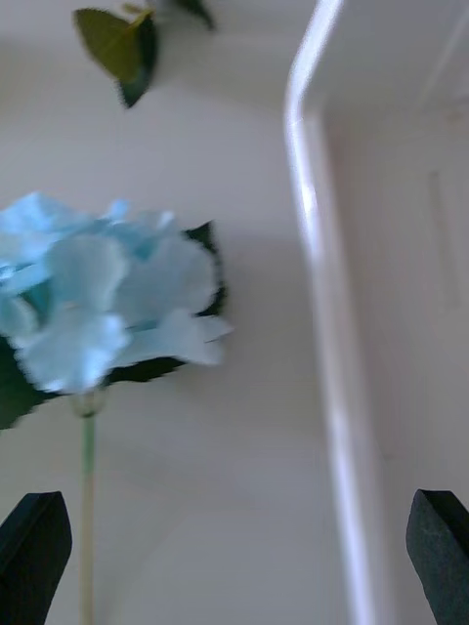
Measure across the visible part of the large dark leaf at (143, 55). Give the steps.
Actual span ≈ 5.5 cm
Edges: (126, 107), (154, 25)
Span in pixels = √((154 − 126)² + (107 − 25)²) = 87 px
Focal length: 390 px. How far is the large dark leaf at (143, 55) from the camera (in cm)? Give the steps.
Depth = focal length × actual span ÷ span in pixels = 390 × 5.5 ÷ 87 = 24.7 cm
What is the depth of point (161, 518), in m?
0.234
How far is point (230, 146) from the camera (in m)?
0.236
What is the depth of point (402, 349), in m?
0.201
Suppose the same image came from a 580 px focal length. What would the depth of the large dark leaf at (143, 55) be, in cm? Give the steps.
Depth = focal length × actual span ÷ span in pixels = 580 × 5.5 ÷ 87 = 36.7 cm
